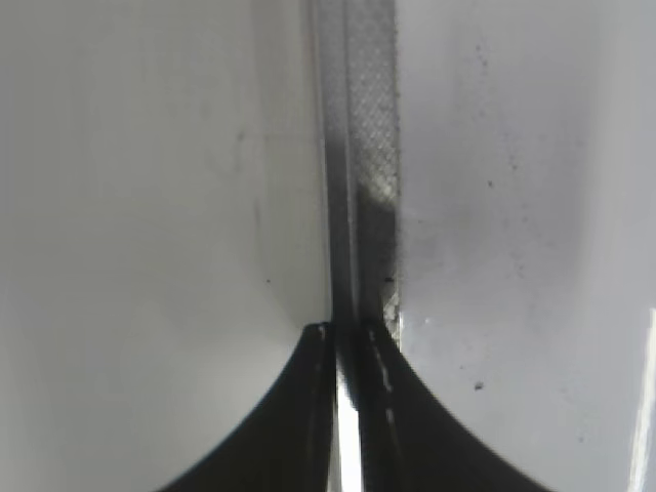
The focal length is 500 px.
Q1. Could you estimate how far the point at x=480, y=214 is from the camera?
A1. Seen from the camera, the point at x=480, y=214 lies at a depth of 11.6 centimetres.

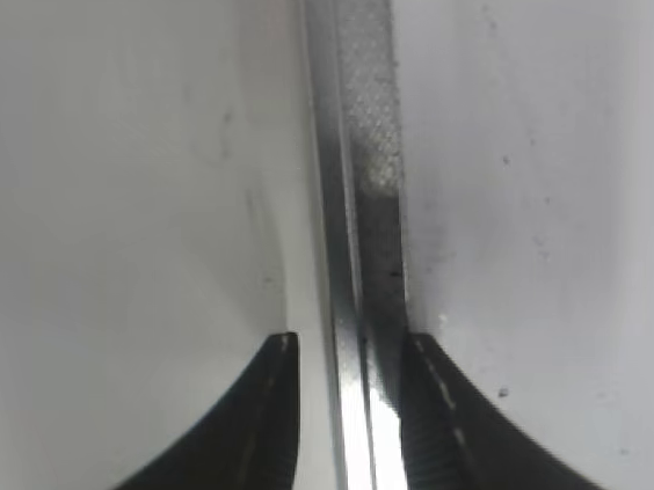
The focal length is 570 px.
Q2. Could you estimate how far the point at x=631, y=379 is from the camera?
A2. Seen from the camera, the point at x=631, y=379 lies at a depth of 12.9 centimetres.

